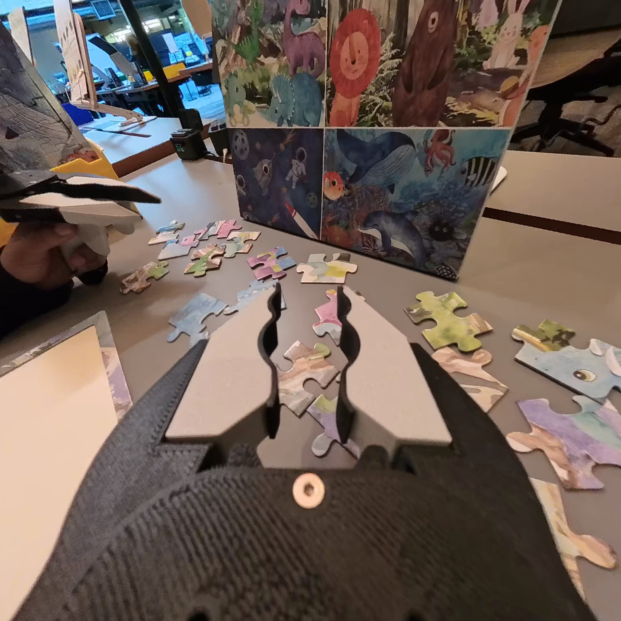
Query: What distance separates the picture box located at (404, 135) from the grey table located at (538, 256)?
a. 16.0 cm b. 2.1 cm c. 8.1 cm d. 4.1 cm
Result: a.
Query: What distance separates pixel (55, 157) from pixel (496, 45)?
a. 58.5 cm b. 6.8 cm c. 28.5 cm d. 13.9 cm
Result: a.
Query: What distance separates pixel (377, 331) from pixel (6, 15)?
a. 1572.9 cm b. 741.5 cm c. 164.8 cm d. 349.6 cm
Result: b.
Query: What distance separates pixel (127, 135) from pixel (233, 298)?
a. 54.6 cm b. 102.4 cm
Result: b.
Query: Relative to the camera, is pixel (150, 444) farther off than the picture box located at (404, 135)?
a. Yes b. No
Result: b.
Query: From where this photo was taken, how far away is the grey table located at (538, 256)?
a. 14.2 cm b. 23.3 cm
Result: b.
